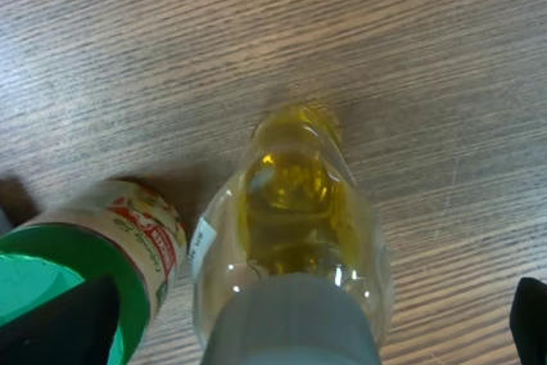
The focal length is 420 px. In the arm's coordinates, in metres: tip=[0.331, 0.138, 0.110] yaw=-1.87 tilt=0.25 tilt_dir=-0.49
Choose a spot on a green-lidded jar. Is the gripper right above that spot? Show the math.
Green-lidded jar: pixel (111, 234)
Spot straight below the gripper: (303, 167)
Error right in the picture ≈ -0.075 m
Error up in the picture ≈ -0.013 m
Picture right, in the arm's axes = (cos(yaw), sin(yaw)) = (cos(-1.87), sin(-1.87)) = (-0.295, -0.956)
Picture up, in the arm's axes = (-sin(yaw), cos(yaw)) = (0.956, -0.295)
Move = error right × picture right + error up × picture up = -0.075 × (-0.295, -0.956) + (-0.013) × (0.956, -0.295) = (0.010, 0.076) m
Target = tip + move = (0.331, 0.138) + (0.010, 0.076) = (0.341, 0.214) m
Length of the move = √(0.010² + 0.076²) = 0.077 m
Lined up (within 0.02 m)? 0.077 ≥ 0.02, so no
